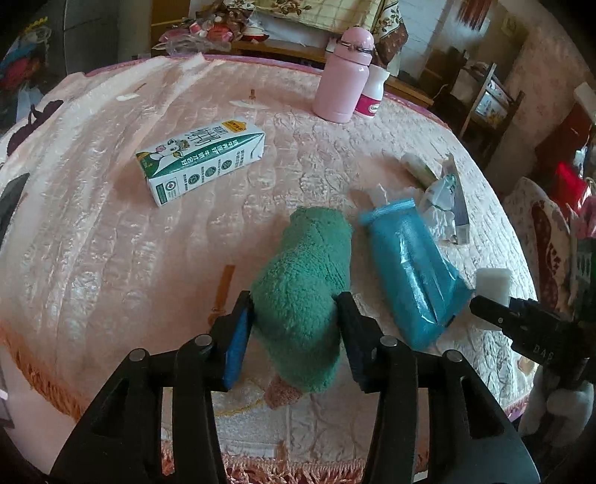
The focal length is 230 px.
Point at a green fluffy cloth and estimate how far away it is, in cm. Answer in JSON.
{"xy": [292, 293], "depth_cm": 10.8}
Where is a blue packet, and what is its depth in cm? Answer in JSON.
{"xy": [425, 289], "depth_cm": 15.8}
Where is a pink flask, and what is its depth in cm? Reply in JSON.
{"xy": [344, 77], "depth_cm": 26.6}
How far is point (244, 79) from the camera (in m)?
0.393
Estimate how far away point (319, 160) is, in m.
0.259
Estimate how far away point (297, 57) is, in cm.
107.3
